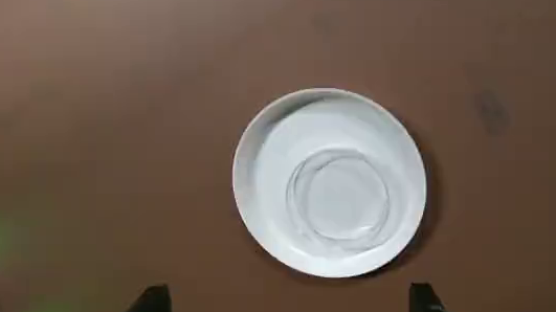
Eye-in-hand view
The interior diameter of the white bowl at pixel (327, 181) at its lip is 17.1 centimeters.
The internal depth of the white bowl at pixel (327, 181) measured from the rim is 1.2 centimeters.
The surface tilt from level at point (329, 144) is 3°.
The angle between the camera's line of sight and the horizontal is 68°.
